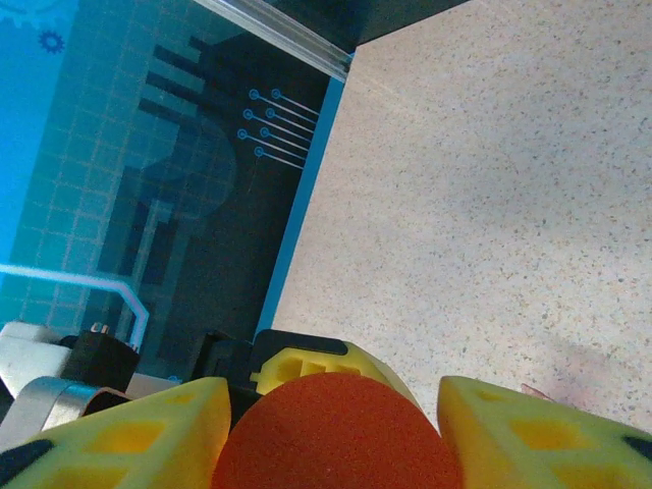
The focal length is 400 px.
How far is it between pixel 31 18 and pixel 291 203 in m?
0.473

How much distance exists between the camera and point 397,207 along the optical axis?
20.49 inches

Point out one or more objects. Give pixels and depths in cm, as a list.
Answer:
- cap [331,433]: 7.5 cm

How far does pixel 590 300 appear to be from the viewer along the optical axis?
0.310 metres

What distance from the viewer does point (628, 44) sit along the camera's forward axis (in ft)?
1.087

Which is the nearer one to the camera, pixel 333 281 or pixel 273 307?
pixel 333 281

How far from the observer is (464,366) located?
0.387 metres

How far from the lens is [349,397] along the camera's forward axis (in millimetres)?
80

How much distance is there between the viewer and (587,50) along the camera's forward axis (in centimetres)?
35.8

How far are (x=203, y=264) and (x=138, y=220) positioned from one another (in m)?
0.133

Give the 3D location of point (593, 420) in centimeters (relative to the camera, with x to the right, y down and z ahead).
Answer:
(4.6, 3.0, 6.8)

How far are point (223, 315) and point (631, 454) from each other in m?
0.744

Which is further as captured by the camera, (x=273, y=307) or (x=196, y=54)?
(x=273, y=307)

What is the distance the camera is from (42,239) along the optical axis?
0.586m

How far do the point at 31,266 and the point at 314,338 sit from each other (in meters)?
0.608

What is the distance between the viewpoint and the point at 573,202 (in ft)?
1.110

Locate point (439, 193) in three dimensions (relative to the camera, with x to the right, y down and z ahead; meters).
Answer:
(0.131, -0.065, 0.467)

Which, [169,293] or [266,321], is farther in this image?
[266,321]
